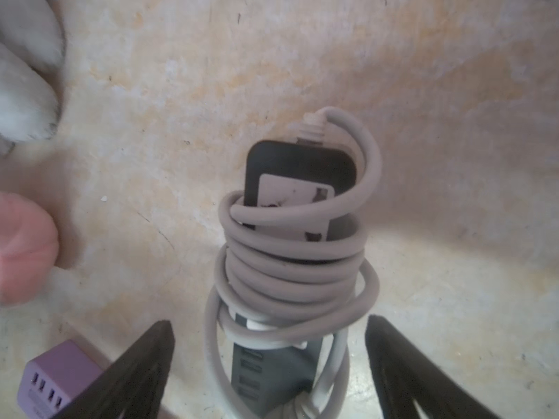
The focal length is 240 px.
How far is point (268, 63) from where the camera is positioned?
17.2 cm

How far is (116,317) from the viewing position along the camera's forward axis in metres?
0.214

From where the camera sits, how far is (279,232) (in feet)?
0.340

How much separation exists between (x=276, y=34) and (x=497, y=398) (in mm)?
260

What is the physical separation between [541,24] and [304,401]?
229 millimetres

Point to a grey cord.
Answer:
[292, 269]

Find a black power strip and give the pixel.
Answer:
[297, 163]

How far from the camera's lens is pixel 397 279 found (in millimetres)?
157

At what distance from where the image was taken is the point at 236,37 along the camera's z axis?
17.8 cm

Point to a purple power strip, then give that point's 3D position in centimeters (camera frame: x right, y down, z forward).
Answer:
[56, 373], at (-20.2, 13.8, 20.4)

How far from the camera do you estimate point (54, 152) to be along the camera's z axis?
227 mm

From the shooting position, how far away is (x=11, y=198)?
18.8 cm

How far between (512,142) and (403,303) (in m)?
0.108

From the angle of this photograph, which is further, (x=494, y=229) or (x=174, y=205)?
(x=174, y=205)

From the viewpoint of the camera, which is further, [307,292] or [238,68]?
[238,68]

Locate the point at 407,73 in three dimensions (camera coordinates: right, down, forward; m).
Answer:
(0.081, -0.080, 0.152)

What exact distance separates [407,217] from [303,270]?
0.304 feet

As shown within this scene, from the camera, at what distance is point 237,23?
177 millimetres

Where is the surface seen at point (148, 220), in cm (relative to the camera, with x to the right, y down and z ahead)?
(-11.6, 0.9, 20.2)

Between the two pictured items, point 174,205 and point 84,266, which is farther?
point 84,266
